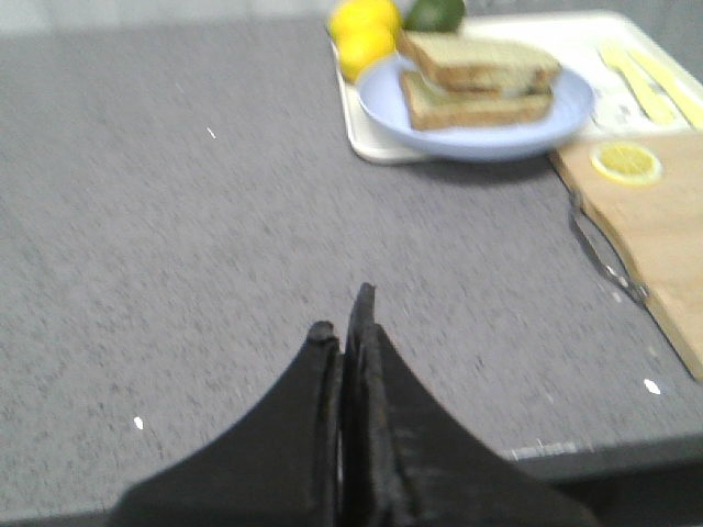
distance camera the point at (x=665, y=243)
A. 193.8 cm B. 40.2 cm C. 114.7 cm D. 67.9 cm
B
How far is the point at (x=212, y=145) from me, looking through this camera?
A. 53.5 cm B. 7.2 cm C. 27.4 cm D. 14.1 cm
A
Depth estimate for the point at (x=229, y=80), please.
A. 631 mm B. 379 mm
A
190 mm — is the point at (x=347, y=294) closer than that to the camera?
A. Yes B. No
B
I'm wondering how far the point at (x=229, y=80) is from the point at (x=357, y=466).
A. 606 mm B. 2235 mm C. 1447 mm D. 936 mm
A
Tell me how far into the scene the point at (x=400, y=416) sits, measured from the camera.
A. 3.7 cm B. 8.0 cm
B
